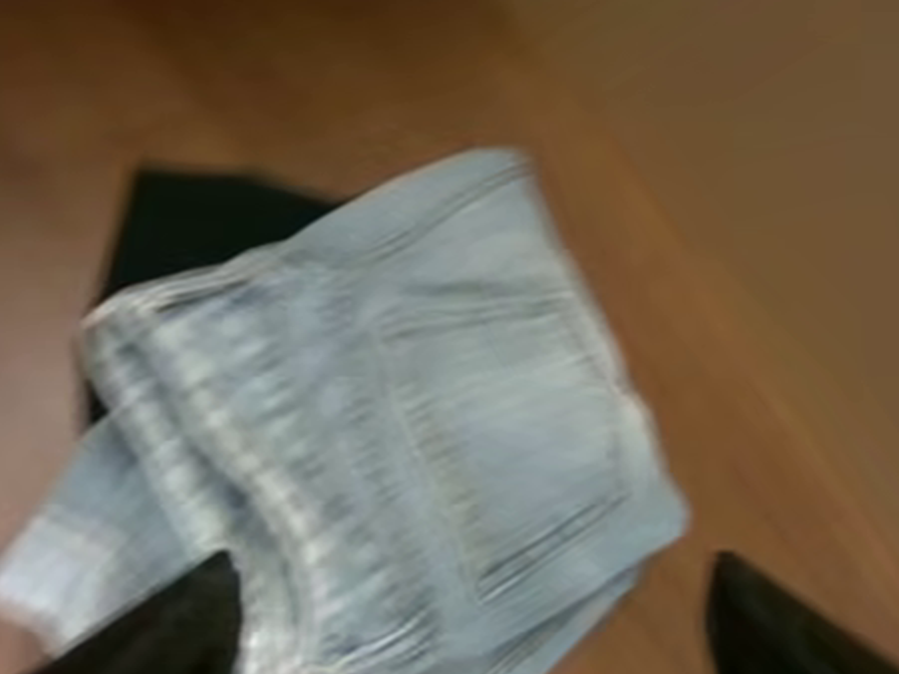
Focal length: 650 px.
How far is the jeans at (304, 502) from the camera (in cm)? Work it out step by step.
True size ≈ 30.6 cm
Endpoints: (18, 621), (624, 371)
Size in pixels = √((624 - 18)² + (621 - 371)²) = 656 px
Distance from the camera = focal length · true size / size in pixels = 650 · 30.6 / 656 = 30.3 cm
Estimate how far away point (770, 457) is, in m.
0.508
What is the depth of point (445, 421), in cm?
30.9
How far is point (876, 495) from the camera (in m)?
0.520
